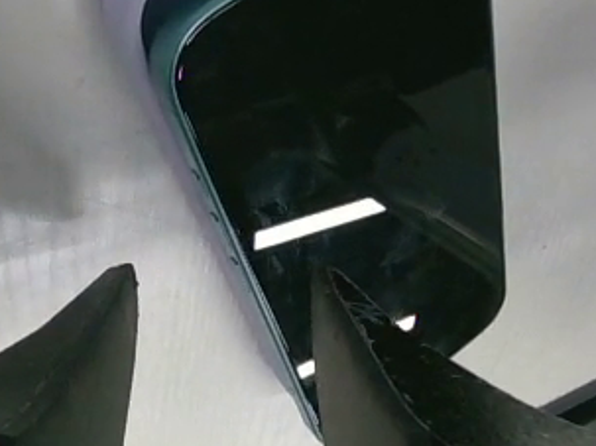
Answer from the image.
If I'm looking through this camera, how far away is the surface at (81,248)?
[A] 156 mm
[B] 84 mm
[A]
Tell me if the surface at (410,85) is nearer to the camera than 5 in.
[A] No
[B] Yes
[A]
